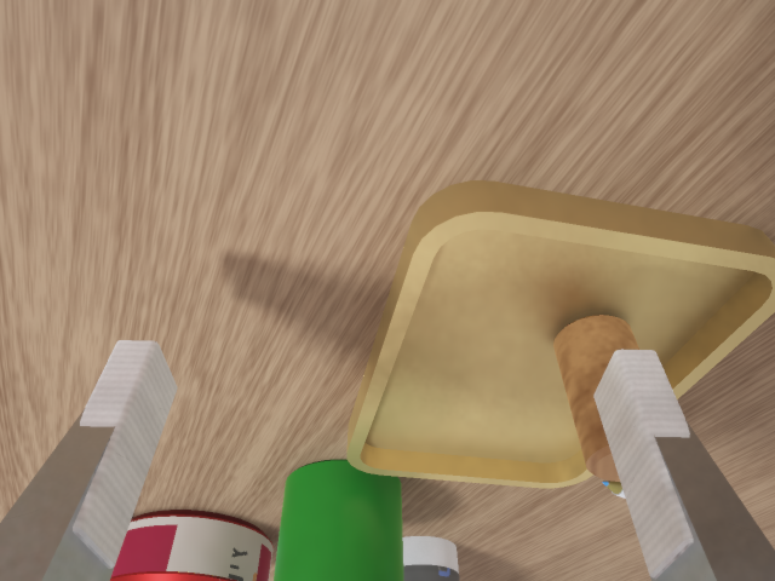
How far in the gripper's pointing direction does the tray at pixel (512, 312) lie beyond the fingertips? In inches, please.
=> Around 1.4 inches
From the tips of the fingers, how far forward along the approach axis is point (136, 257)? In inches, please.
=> Around 1.4 inches
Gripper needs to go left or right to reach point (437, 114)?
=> Right
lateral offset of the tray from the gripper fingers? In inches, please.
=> 1.5 inches to the right
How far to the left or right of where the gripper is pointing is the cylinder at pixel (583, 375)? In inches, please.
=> 2.1 inches to the right
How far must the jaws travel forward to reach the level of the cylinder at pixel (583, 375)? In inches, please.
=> Around 0.6 inches
